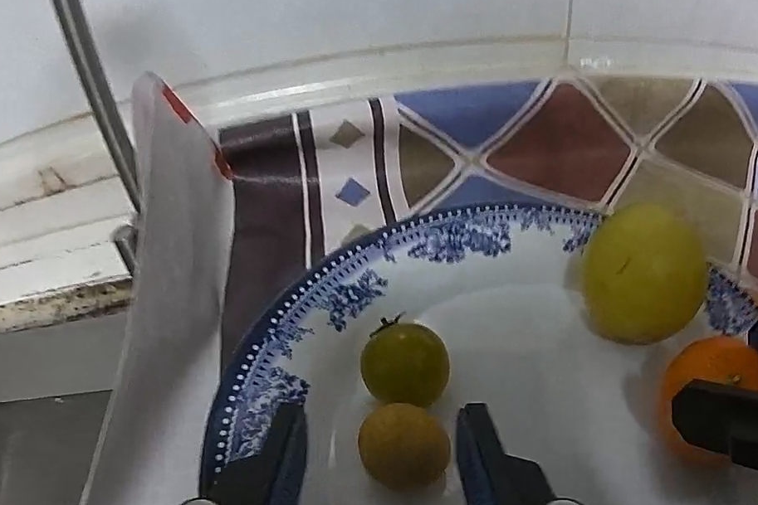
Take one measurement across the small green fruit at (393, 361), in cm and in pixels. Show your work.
Real size ≈ 2.9 cm
Opposite edges: (361, 357), (450, 369)
Apparent size = √((450 - 361)² + (369 - 357)²) = 90 px
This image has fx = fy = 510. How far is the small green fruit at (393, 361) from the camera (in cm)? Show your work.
Distance = focal length · real size / apparent size = 510 · 2.9 / 90 = 16.4 cm
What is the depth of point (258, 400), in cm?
16.3
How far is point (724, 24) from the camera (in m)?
0.249
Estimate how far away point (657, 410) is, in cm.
15.3
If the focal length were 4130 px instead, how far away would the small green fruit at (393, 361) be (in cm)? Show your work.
Distance = focal length · real size / apparent size = 4130 · 2.9 / 90 = 133.1 cm
